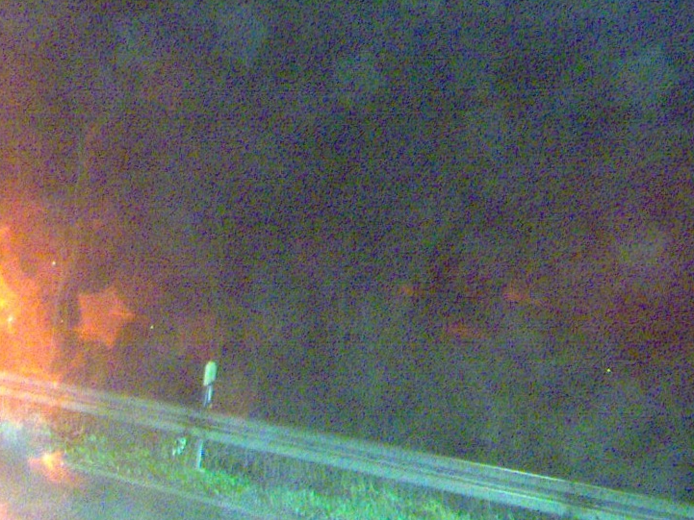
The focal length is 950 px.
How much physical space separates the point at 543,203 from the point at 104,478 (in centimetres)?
691

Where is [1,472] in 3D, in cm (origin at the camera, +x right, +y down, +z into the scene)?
(-338, 199, 892)

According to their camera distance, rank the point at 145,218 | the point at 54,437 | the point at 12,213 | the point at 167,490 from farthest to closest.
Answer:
the point at 145,218
the point at 12,213
the point at 54,437
the point at 167,490

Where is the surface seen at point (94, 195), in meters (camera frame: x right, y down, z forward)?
(-4.86, -1.20, 18.05)

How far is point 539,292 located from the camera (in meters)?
13.7

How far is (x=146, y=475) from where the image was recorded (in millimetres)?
9607

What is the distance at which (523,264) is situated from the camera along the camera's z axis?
13329mm

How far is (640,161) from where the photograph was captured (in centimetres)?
1286

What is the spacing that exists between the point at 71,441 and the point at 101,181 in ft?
24.2

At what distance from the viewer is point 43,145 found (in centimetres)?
1599

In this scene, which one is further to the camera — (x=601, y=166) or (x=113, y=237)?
(x=113, y=237)

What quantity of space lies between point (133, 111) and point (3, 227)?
3086 mm

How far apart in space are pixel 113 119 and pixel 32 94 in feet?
5.36

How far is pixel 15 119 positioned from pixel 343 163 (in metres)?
5.64

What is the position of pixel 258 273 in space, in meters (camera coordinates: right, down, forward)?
(-1.38, 0.20, 14.57)

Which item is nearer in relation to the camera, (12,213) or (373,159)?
(373,159)

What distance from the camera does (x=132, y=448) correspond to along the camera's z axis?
12.1 metres

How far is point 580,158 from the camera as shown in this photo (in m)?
12.9

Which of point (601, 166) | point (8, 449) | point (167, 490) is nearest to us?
point (167, 490)

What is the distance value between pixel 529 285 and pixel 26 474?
8.39 meters

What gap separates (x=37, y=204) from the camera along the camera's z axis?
627 inches

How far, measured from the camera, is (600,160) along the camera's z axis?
12.9 meters

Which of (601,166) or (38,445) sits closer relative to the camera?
(38,445)
